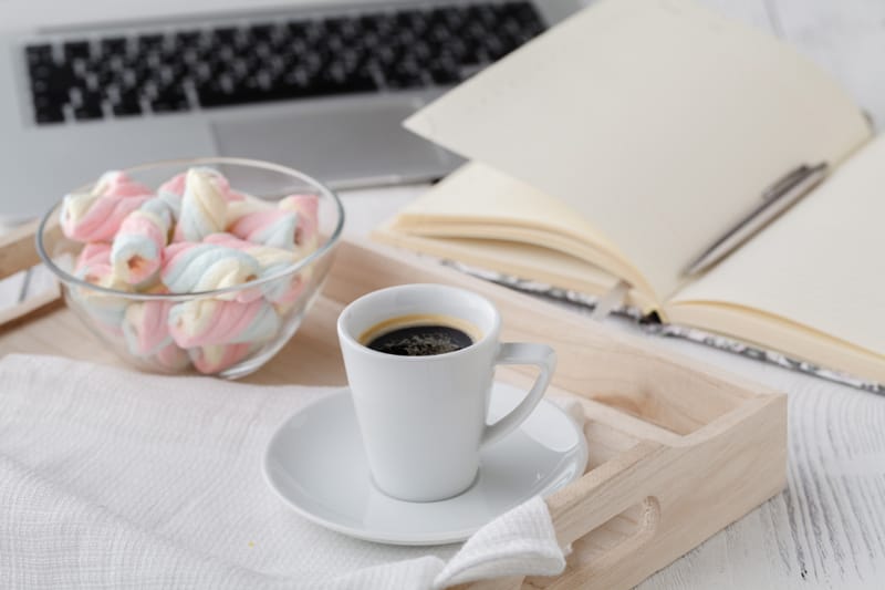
The vector from the saucer at 374,516 to the marshmallow at 221,322 has a length of five inches.
Of the silver pen at 762,214 and the pink marshmallow at 96,215, the one nearer the lens is the pink marshmallow.
The camera depth at the white ceramic mug at 430,391 is thirty inches.
The picture puts the saucer at 374,516 at a depth of thirty inches.
The direct distance between the silver pen at 762,214 and point 396,103 works out to twelve inches.
